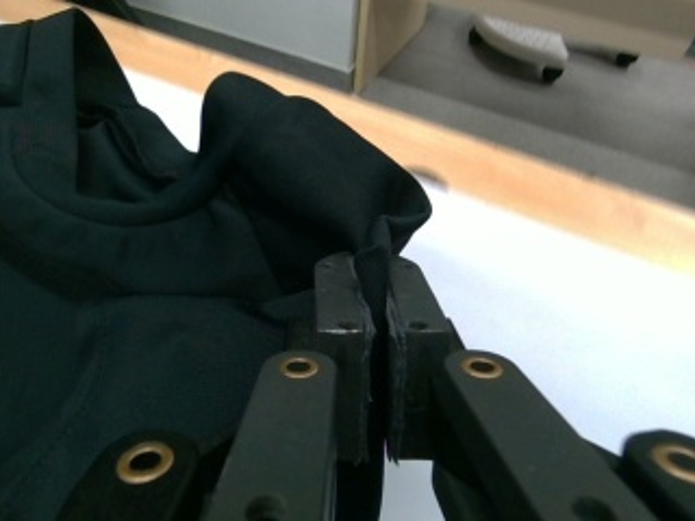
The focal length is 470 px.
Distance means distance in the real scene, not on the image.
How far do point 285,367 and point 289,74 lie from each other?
1.592 meters

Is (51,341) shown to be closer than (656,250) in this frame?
Yes

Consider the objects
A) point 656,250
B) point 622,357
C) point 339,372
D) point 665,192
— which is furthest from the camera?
point 665,192

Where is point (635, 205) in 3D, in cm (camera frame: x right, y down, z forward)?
(21.5, -4.2, 36.4)

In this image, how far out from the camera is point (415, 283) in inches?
3.67

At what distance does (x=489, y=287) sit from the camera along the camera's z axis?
27.7 centimetres

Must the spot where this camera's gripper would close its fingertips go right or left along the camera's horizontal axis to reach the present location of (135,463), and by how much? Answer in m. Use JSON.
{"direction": "left", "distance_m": 0.027}

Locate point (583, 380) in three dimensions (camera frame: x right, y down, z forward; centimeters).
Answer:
(11.8, 6.1, 24.3)

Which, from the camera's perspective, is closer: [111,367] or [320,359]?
[320,359]

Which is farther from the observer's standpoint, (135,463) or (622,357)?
(622,357)

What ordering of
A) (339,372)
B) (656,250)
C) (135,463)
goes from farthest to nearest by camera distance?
(656,250) > (339,372) > (135,463)

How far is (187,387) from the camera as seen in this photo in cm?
16.4

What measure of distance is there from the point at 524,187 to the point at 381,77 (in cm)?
136.3

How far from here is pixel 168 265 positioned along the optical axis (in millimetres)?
179

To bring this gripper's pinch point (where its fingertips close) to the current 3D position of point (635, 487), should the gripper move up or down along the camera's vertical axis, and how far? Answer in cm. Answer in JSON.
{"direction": "down", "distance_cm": 1.9}

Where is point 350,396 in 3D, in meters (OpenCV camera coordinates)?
(0.000, 0.024, 0.082)

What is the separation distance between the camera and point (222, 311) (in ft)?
0.589

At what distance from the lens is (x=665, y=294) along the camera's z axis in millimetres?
284

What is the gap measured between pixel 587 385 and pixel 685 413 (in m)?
0.045

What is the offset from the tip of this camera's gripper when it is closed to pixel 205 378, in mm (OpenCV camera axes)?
(-53, 36, 52)

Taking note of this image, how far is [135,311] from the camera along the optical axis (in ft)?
0.589

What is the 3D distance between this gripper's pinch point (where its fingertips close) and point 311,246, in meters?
0.038

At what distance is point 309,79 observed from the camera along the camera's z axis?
1521 millimetres

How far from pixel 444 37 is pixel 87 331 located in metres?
1.907

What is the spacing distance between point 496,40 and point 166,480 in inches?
73.08

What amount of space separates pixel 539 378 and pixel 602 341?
0.047 metres

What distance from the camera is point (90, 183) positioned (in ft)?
0.602
